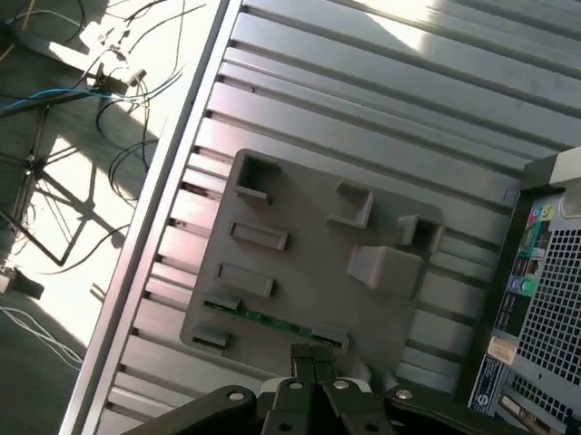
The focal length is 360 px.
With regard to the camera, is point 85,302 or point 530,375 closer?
point 530,375

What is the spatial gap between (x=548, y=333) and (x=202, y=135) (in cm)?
35.5

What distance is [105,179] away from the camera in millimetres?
1220

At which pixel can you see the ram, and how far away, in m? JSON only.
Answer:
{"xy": [267, 318], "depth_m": 0.352}

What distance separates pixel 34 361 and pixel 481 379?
1.397 meters

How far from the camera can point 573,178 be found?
0.280 meters

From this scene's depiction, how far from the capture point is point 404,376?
361mm

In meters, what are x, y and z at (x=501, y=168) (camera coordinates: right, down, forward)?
(0.219, -0.056, 0.367)

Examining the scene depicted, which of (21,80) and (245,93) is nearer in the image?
(245,93)

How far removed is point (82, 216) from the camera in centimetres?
121.9

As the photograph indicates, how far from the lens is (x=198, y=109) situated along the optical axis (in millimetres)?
374

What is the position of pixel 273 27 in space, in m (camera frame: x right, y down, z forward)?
(-0.016, -0.206, 0.376)

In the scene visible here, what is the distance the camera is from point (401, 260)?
0.725 ft

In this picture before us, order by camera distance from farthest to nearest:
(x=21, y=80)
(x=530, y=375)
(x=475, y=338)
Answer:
(x=21, y=80)
(x=475, y=338)
(x=530, y=375)

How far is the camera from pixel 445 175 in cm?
36.6

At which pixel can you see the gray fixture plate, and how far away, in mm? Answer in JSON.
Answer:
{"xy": [310, 264], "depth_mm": 359}

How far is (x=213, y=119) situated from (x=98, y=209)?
3.330ft

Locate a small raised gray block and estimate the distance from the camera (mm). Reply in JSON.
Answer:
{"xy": [221, 302], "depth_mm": 339}

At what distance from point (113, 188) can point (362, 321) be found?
1.113 meters

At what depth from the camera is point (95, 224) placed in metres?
1.216

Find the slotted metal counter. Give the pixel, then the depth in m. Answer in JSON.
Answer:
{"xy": [362, 109], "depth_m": 0.370}
